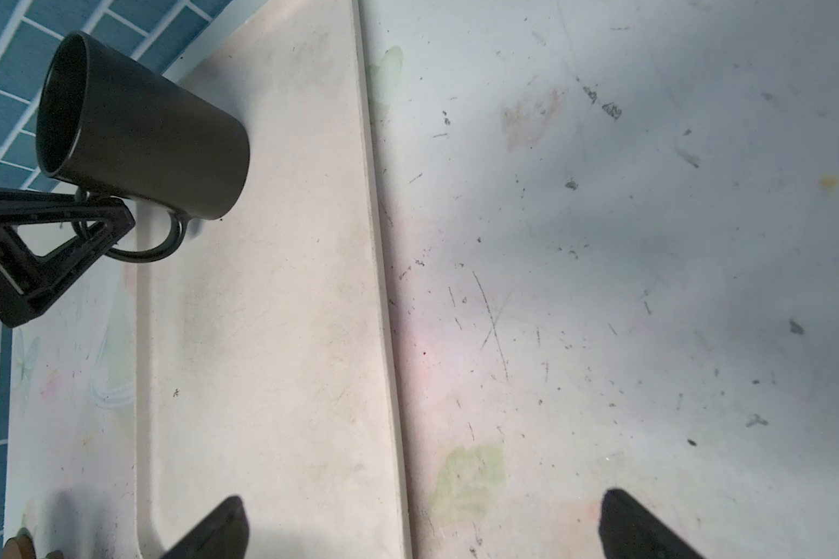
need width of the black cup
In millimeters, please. About 77 mm.
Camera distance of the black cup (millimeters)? About 218 mm.
